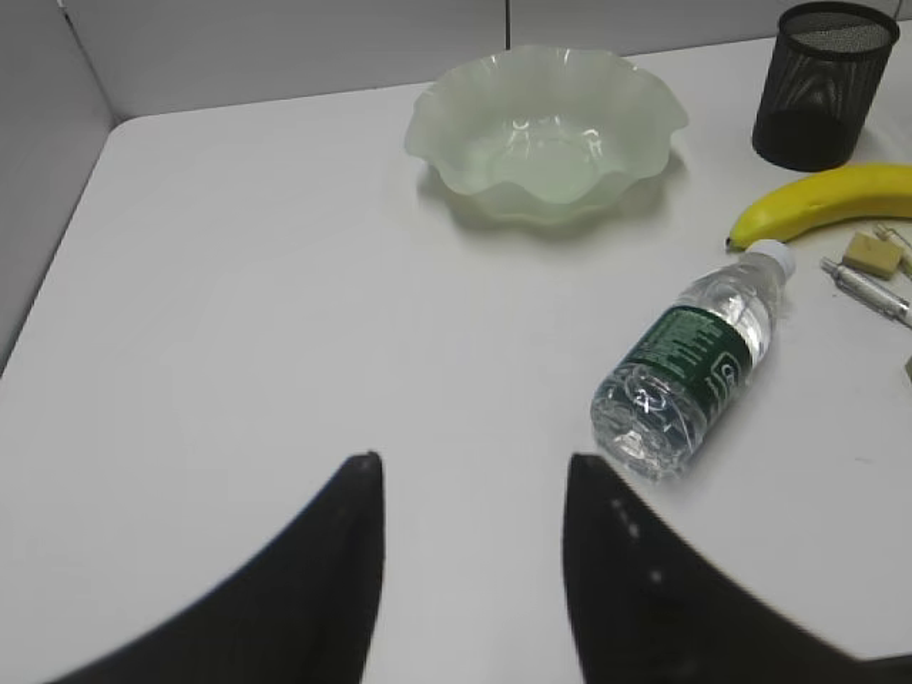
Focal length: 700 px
> Suppose a hand passes sideways just in front of the lens, blocking the bottle located at (657, 406) later than the banana. From which side, left or right, did it enter?
Right
> Reading the scene right to left like a line of text, which comes first, the bottle located at (657, 406) or the banana?
The banana
